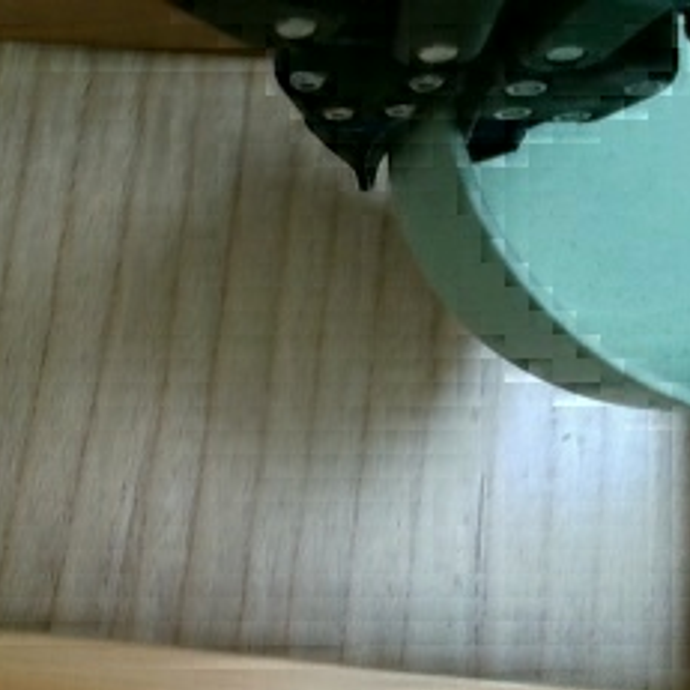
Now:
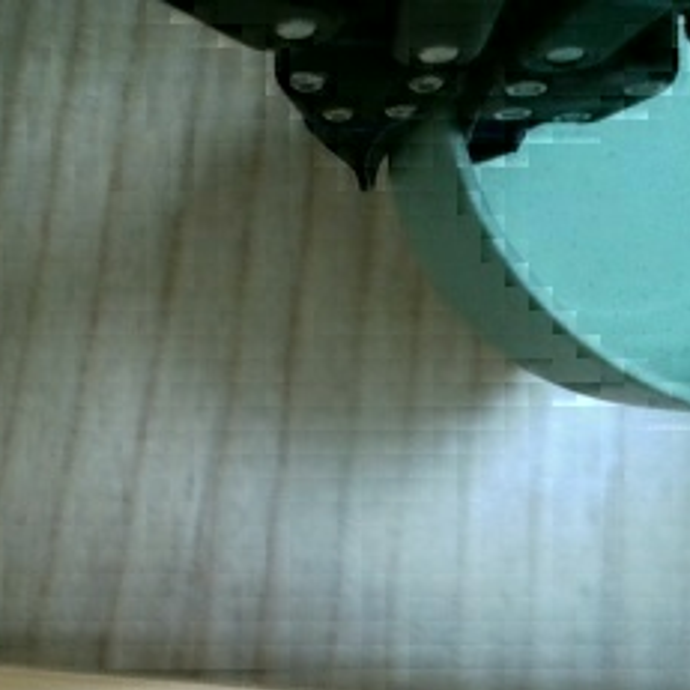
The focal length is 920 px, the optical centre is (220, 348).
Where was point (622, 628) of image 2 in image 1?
[487, 614]
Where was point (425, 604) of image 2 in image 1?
[319, 593]
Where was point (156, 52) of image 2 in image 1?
[100, 130]
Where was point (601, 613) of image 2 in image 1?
[469, 601]
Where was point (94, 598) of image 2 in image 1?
[39, 588]
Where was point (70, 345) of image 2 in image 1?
[22, 375]
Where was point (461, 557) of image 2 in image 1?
[350, 553]
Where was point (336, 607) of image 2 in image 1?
[242, 596]
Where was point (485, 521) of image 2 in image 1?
[371, 522]
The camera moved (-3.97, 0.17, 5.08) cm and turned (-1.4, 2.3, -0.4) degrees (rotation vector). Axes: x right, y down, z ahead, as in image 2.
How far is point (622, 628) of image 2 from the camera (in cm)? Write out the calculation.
In image 1: (487, 614)
Lens distortion: small
With the camera's turn undone = (487, 614) rotated by (1.4, -2.3, 0.4) degrees = (444, 589)
Shift in x = 444 - 622 = -178 px
Pixels from centre = 444 - 220 = 224 px
Depth = (focal length * move right - pixels from centre * move ahead) / shift = (920 * (-3.97) - 224 * 5.08) / (-178) = (-3652.4 - 1137.92) / (-178) = -4790.32 / (-178) = 26.9 cm
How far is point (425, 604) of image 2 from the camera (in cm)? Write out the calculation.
In image 1: (319, 593)
Lens distortion: small
With the camera's turn undone = (319, 593) rotated by (1.4, -2.3, 0.4) degrees = (280, 569)
Shift in x = 280 - 425 = -145 px
Pixels from centre = 280 - 220 = 60 px
Depth = (focal length * move right - pixels from centre * move ahead) / shift = (920 * (-3.97) - 60 * 5.08) / (-145) = (-3652.4 - 304.8) / (-145) = -3957.2 / (-145) = 27.3 cm
